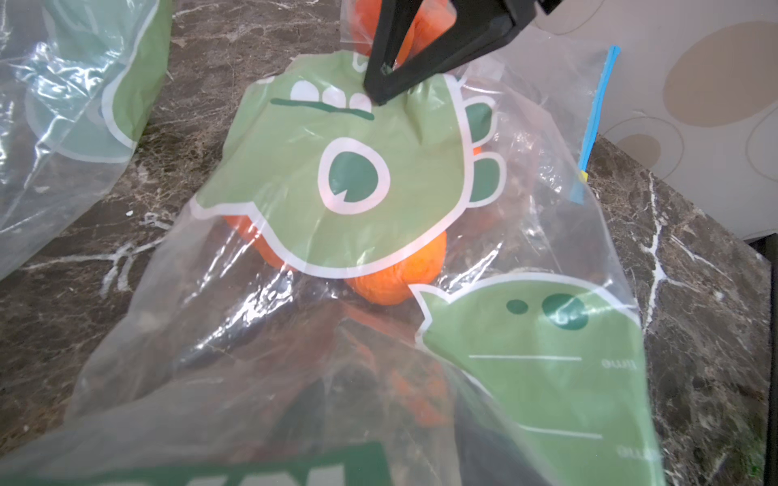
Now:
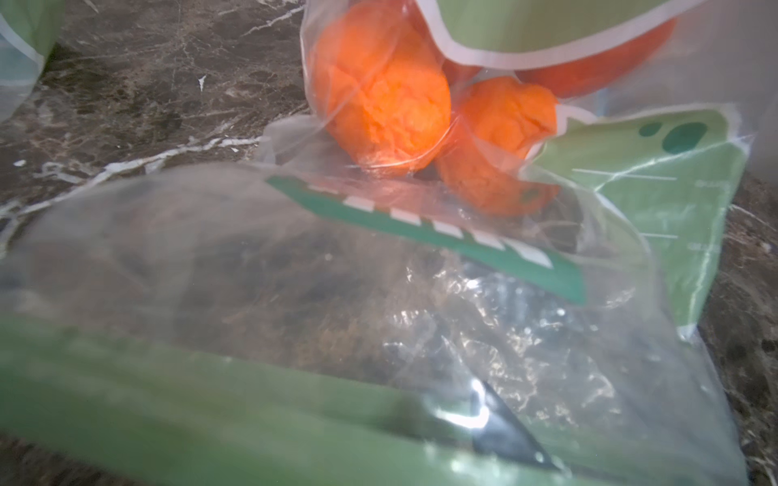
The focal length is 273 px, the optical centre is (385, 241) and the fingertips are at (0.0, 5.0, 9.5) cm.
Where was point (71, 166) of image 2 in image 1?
[163, 215]
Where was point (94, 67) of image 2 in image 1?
[173, 130]
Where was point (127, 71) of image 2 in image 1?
[197, 134]
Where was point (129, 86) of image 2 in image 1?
[198, 146]
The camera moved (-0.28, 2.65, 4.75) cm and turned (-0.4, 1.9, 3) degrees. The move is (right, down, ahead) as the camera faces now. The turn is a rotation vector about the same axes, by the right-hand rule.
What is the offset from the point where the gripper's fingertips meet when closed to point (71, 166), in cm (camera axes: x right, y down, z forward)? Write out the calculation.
Same point in image 1: (163, 215)
Lens distortion: small
Without the rotation = (163, 215) rotated by (0.4, -1.9, -3) degrees = (146, 225)
Parallax in x = 146 - 71 = 75 px
Pixels from centre = 146 - 385 = -239 px
Depth = (focal length · move right - pixels from centre · move ahead) / parallax = (273 · (-0.28) - (-239) · 4.75) / 75 = (-76.44 - (-1135.25)) / 75 = 1058.81 / 75 = 14.1 cm
Right of the camera ≈ -16.3 cm
Down from the camera ≈ -3.7 cm
From the fingertips = (right, down, depth) - fingertips = (-16.3, -3.7, 14.1) - (0.0, 5.0, 9.5) = (-16.3, -8.7, 4.6) cm
Would the fingertips close on that exact spot? no
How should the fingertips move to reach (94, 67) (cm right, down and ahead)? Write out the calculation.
Same point in image 1: (173, 130)
Lens distortion: small
Without the rotation = (173, 130) rotated by (0.4, -1.9, -3) degrees = (152, 137)
Parallax in y = 137 - 67 = 70 px
Pixels from centre = 137 - 241 = -104 px
Depth = (focal length · move down - pixels from centre · move ahead) / parallax = (273 · 2.65 - (-104) · 4.75) / 70 = (723.45 - (-494)) / 70 = 1217.45 / 70 = 17.4 cm
Right of the camera ≈ -18.7 cm
Down from the camera ≈ -10.5 cm
From the fingertips = (right, down, depth) - fingertips = (-18.7, -10.5, 17.4) - (0.0, 5.0, 9.5) = (-18.7, -15.5, 7.9) cm
Would the fingertips close on that exact spot? no
